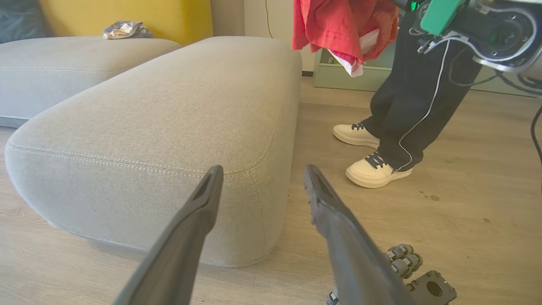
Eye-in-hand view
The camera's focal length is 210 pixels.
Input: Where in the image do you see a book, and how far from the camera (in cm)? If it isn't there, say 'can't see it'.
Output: can't see it
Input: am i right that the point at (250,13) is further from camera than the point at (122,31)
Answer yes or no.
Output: Yes
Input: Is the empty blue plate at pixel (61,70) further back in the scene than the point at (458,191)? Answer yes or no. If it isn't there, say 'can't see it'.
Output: can't see it
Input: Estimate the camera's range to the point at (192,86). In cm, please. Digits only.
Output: 48.3
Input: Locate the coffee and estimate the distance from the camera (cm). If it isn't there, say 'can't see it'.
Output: can't see it
